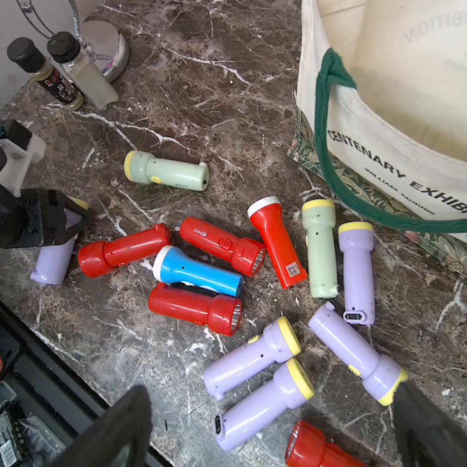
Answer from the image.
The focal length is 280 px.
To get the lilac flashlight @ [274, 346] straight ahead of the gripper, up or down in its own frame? Move the gripper down.
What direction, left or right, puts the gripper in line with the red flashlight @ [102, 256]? I'm going with left.
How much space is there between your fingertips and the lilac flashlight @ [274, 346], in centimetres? Something like 24.7 cm.
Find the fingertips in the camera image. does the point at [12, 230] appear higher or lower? In the camera image, the point at [12, 230] appears higher than the fingertips.
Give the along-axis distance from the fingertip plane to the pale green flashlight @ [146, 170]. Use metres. It's 0.354 m.
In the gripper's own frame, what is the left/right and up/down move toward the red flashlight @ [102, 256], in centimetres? Move the gripper 23.6 cm left and 10.3 cm down.
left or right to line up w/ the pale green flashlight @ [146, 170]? That's left.
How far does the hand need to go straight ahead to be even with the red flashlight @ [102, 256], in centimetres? Around 27.0 cm forward.
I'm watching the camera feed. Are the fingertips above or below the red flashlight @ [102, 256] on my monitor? The fingertips appear below the red flashlight @ [102, 256] in the photo.
